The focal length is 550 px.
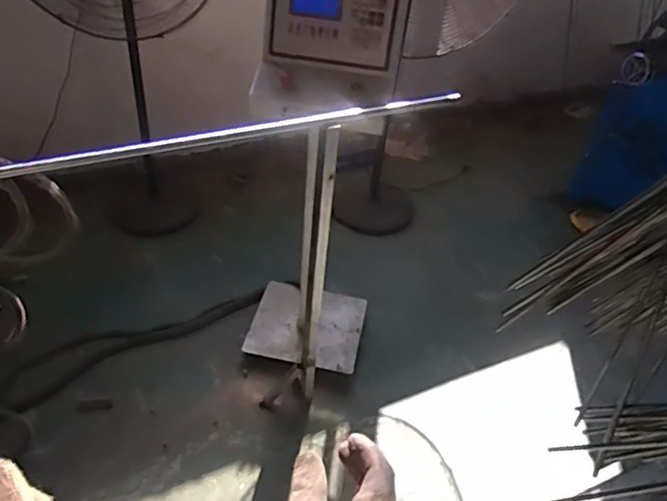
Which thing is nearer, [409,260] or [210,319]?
[210,319]

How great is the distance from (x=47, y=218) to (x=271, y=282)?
835mm

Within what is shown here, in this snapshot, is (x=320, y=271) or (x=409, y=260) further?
(x=409, y=260)

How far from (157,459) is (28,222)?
80.4 centimetres

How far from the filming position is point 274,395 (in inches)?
69.36

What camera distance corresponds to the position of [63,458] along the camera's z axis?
1.598 meters

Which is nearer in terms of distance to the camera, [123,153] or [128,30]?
[123,153]

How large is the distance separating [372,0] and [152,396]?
54.22 inches

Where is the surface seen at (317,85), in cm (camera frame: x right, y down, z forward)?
(-4.2, -42.6, 142.9)

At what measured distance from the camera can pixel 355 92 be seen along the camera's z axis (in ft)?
4.640

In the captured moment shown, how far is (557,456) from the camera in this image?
5.568ft

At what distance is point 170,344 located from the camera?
6.358 feet

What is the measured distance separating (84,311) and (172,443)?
1.855 ft

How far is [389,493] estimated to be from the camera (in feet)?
1.490

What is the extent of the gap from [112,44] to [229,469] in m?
1.512

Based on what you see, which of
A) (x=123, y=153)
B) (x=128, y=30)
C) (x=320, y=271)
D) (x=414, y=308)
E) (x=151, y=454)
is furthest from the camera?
(x=414, y=308)

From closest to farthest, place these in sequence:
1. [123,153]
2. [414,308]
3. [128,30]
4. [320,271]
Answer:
1. [123,153]
2. [320,271]
3. [128,30]
4. [414,308]

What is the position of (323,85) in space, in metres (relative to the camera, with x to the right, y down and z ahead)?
(-0.027, -0.425, 1.425)

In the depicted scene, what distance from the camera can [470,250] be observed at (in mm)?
2473

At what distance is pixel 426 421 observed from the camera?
1802 mm

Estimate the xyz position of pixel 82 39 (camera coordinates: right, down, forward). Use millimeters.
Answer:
(-897, -753, 1953)

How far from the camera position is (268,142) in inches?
102.41

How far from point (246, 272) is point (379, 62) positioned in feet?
3.602
